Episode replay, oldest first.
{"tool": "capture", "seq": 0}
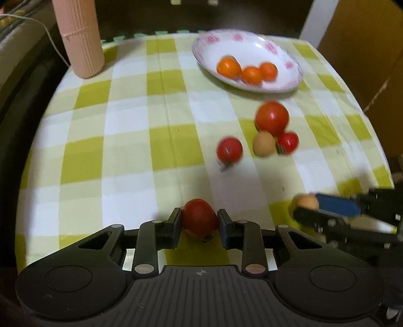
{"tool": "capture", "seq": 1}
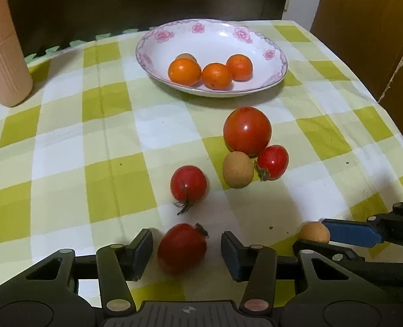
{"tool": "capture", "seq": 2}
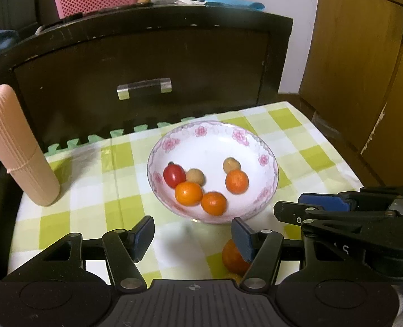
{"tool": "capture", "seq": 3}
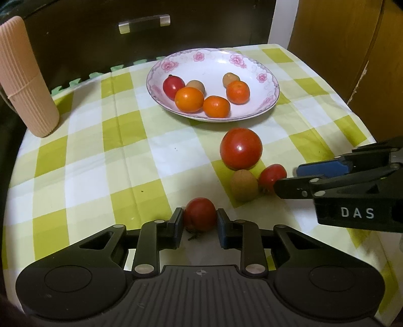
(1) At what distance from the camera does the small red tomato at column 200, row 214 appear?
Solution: 14.4 centimetres.
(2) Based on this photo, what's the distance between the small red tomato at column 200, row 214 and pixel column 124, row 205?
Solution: Approximately 8.0 centimetres.
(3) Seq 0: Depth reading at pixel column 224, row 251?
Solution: 16.6 centimetres from the camera.
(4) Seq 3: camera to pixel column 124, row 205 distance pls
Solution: Its depth is about 17.4 centimetres.
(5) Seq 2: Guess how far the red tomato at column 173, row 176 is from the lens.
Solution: Around 27.6 centimetres.
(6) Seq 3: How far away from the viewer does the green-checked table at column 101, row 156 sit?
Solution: Its depth is about 20.2 centimetres.
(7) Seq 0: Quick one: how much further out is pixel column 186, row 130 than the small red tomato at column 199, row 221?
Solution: My estimate is 8.2 centimetres.
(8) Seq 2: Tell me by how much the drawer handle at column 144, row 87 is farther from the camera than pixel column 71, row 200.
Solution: 4.9 centimetres.
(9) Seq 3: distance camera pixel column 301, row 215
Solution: 17.6 centimetres or so.
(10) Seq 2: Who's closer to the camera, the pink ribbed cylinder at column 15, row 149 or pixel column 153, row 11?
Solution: The pink ribbed cylinder at column 15, row 149 is closer.
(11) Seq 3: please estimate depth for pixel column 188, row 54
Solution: I'd estimate 27.6 centimetres.
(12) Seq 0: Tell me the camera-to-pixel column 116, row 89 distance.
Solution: Pixel column 116, row 89 sits about 23.9 centimetres away.
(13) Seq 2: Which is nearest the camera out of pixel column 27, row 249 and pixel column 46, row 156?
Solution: Going with pixel column 27, row 249.
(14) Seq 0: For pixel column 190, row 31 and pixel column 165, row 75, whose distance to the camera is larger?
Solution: Pixel column 190, row 31, it's more distant.
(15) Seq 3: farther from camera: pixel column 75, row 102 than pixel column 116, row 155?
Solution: Yes.
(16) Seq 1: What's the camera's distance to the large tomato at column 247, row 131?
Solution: I'd say 19.2 centimetres.
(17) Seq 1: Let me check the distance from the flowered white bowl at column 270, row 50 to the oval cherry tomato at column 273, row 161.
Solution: ~18.4 centimetres
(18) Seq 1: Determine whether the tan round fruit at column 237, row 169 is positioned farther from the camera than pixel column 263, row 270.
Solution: Yes.
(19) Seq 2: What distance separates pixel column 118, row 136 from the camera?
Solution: Roughly 37.0 centimetres.
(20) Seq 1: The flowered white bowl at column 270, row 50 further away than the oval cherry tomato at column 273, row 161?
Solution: Yes.
